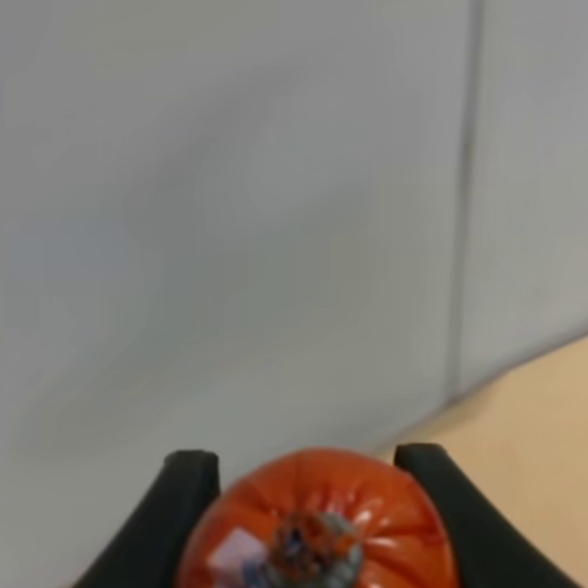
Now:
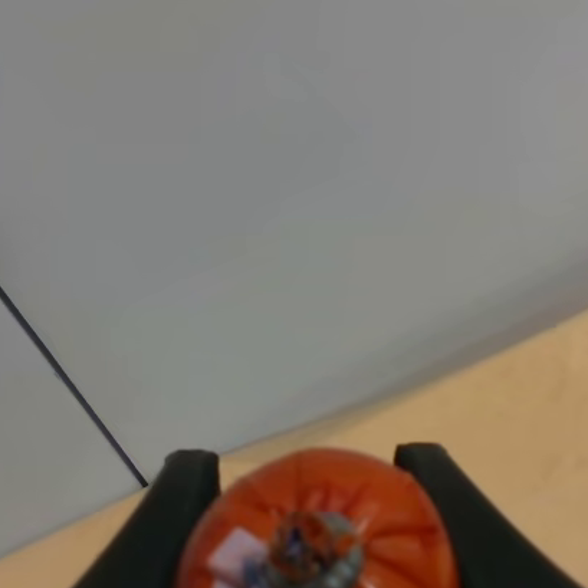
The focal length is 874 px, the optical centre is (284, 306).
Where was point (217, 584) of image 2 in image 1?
moved
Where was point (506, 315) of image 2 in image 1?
hidden
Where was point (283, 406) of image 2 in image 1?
[21, 577]
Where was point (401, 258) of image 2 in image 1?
[155, 433]
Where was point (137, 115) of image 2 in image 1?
out of view
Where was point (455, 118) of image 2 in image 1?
[212, 312]
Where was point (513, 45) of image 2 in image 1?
[267, 256]
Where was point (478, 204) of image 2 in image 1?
[230, 388]
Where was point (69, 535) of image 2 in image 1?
out of view
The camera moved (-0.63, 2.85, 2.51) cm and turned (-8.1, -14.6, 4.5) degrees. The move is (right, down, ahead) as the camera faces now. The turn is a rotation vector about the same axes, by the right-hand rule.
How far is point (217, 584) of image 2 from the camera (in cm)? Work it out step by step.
Same point in image 1: it moved, so can't triangulate
Depth by eye ≈ 8.6 cm
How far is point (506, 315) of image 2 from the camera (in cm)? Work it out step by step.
Same point in image 1: hidden, so can't triangulate
Depth by eye ≈ 53.8 cm
